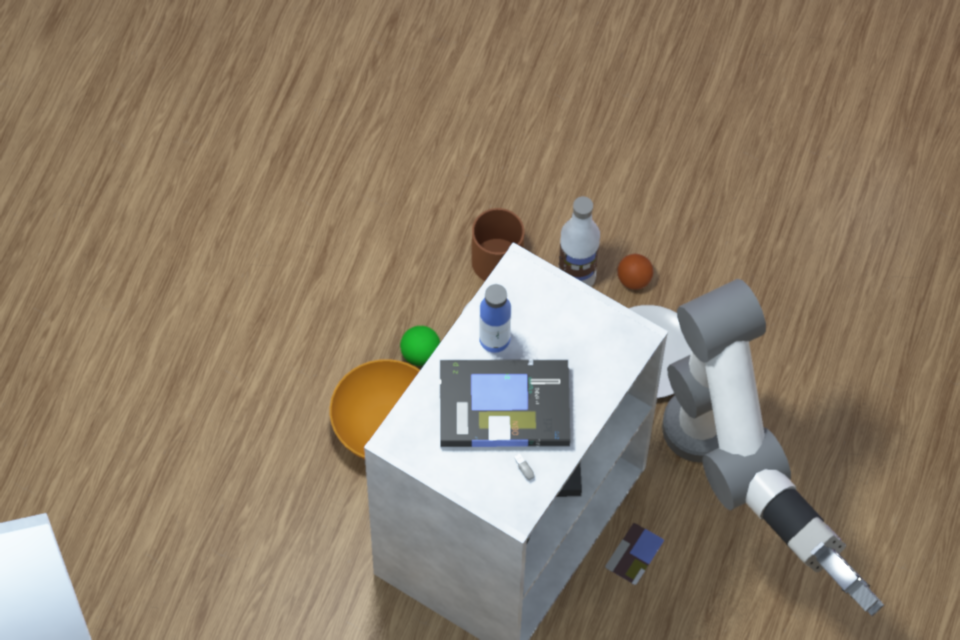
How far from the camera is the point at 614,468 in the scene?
4080mm

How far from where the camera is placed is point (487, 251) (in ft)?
13.59

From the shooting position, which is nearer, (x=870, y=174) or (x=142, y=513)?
(x=142, y=513)

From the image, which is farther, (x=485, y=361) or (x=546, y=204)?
(x=546, y=204)

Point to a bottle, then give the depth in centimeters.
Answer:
[580,243], 408.8 centimeters

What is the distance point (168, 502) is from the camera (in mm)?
4059

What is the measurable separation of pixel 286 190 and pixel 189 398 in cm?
39.2

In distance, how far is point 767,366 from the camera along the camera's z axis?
4170 mm

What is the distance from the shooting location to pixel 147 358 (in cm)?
416.6

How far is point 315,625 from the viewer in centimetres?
397.4

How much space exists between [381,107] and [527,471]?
1000 millimetres

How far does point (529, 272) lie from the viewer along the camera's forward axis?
370.8 centimetres

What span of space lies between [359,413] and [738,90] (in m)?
0.84

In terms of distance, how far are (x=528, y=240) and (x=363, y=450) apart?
451mm

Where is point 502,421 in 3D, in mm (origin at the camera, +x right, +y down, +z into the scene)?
(30, 136, 3584)

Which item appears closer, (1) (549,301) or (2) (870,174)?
(1) (549,301)

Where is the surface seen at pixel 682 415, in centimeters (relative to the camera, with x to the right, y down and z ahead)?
(30.6, 14.4, 405.0)

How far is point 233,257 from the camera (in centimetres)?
424.6
